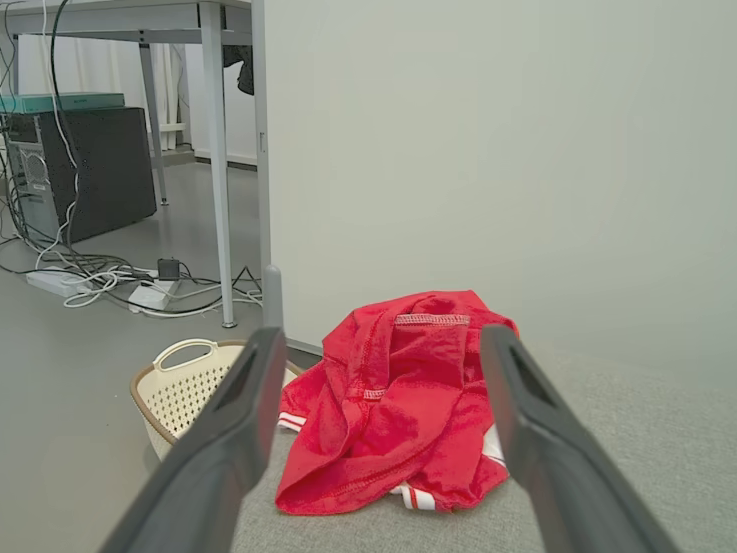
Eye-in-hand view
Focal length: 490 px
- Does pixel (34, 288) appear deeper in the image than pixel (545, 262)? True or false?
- true
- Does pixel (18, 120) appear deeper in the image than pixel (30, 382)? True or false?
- true
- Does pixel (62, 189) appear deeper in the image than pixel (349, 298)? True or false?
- true
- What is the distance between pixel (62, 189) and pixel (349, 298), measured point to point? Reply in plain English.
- Roughly 121.5 cm in a straight line.
